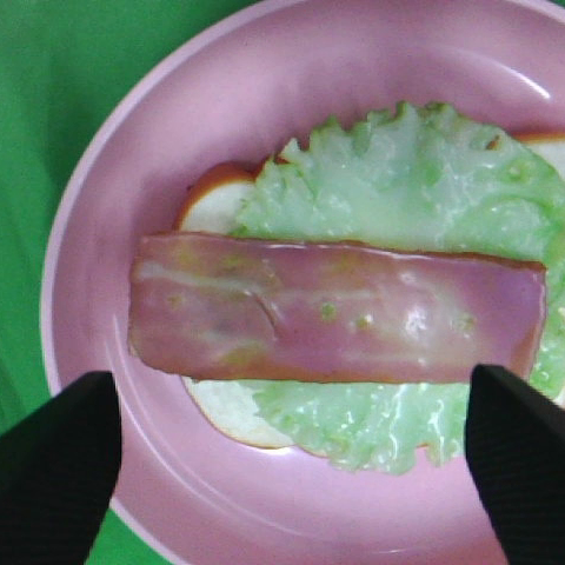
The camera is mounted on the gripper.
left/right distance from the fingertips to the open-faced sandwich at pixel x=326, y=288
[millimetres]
Best guess: 11 millimetres right.
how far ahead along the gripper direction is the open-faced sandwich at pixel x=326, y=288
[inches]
Approximately 2.2 inches.
